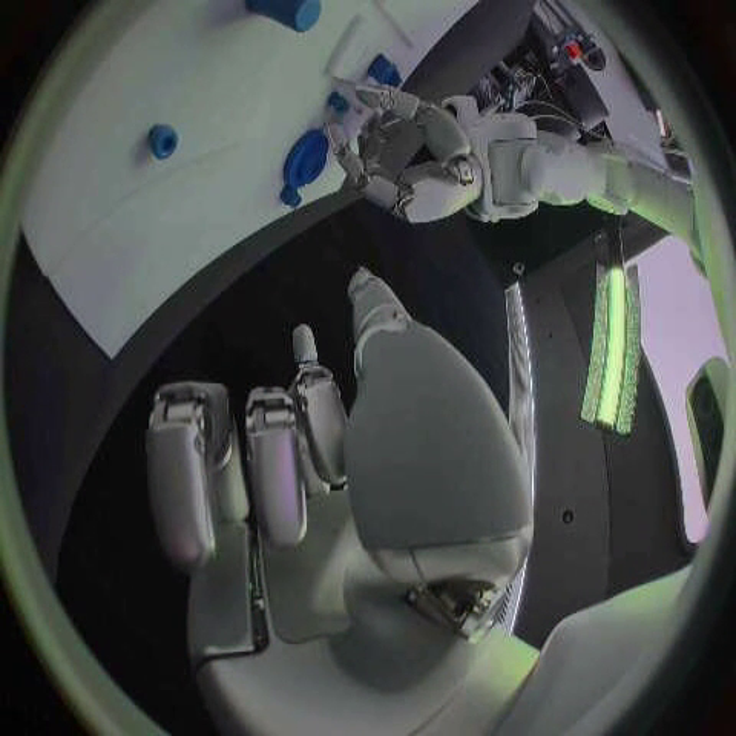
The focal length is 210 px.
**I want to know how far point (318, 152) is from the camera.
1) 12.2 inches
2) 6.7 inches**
2

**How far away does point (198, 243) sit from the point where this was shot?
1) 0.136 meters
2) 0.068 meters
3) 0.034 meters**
1

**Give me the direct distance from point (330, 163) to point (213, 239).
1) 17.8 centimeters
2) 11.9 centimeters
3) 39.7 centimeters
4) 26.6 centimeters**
1

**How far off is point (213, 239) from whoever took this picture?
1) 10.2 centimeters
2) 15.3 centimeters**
2

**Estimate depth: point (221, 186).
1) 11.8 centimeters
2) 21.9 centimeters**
1

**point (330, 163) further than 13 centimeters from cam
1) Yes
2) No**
1

